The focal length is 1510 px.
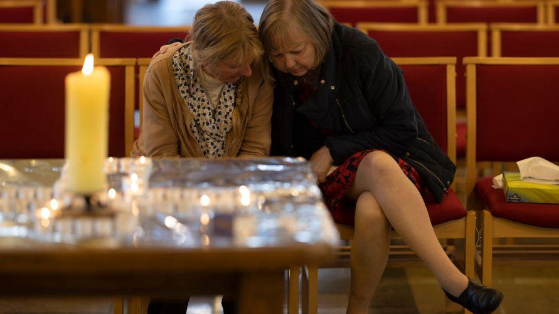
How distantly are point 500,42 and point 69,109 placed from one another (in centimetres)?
493

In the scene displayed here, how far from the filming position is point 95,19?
45.4ft

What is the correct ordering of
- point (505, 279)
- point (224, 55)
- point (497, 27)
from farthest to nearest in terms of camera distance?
point (497, 27), point (505, 279), point (224, 55)

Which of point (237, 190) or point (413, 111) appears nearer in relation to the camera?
point (237, 190)

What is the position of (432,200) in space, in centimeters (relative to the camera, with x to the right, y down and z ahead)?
(42, 12, 410)

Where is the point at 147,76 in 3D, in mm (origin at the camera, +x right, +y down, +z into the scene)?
(-347, -212, 3956)

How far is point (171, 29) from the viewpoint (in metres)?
6.14

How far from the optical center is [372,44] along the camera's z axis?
161 inches

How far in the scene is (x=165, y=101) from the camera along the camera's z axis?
3882 mm

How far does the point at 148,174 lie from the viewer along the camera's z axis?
7.86ft

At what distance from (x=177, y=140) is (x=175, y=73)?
0.18m

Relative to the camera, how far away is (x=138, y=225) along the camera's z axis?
6.21 feet

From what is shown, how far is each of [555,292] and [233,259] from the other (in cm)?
354

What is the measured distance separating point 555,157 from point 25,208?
9.82 ft

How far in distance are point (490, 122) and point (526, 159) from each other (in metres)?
0.41

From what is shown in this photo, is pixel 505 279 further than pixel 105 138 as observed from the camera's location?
Yes

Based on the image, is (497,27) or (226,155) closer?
(226,155)

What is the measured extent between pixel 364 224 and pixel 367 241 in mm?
46

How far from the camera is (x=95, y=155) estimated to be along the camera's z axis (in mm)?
2006

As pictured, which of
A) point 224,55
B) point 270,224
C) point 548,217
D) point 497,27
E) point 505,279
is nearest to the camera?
point 270,224

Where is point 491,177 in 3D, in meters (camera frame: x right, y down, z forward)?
(0.68, 0.06, 4.86)

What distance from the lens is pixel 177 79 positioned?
3.90 m

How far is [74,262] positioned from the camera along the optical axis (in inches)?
66.1
